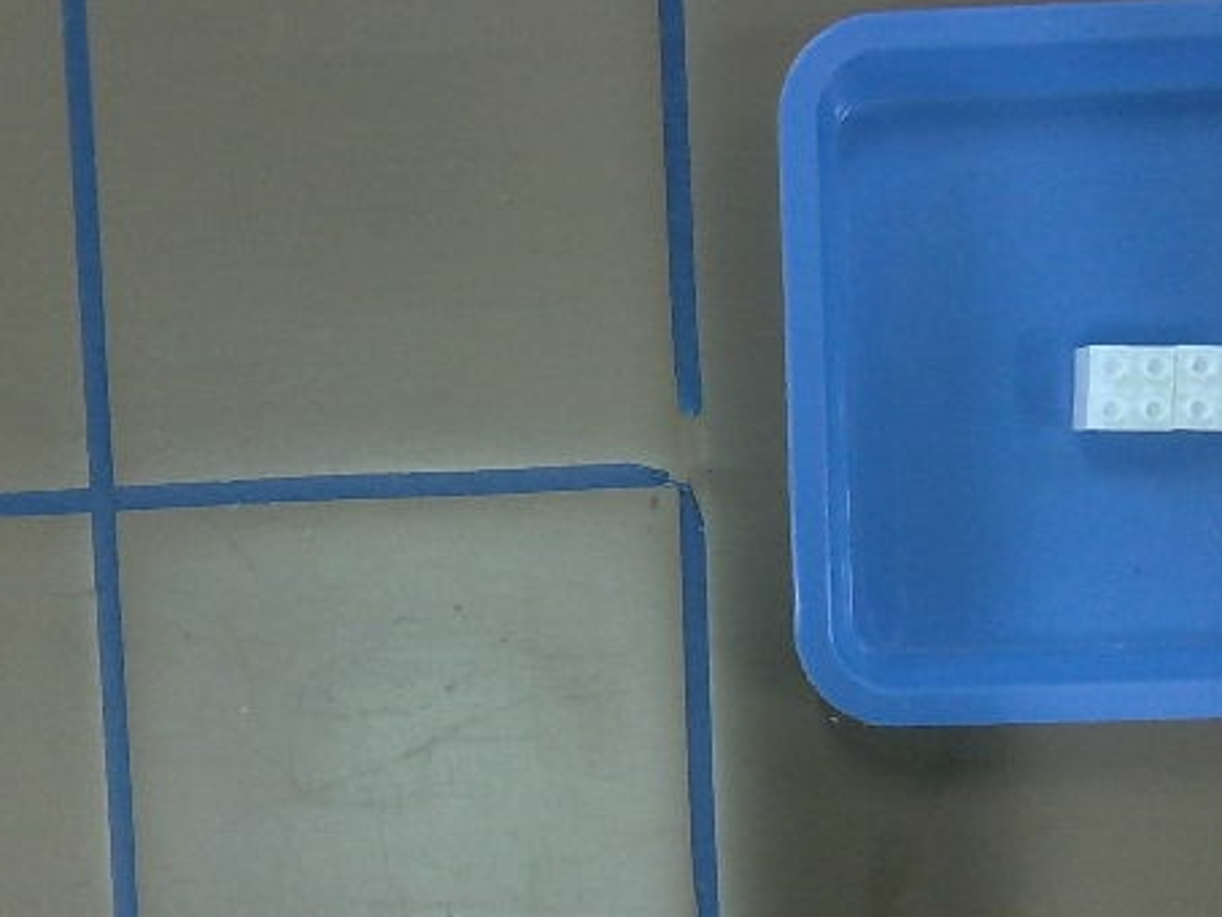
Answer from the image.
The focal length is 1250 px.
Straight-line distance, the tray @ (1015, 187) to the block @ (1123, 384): 8.9 centimeters.
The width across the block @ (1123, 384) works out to 3.7 centimeters.
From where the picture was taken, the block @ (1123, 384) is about 47.3 centimeters away.
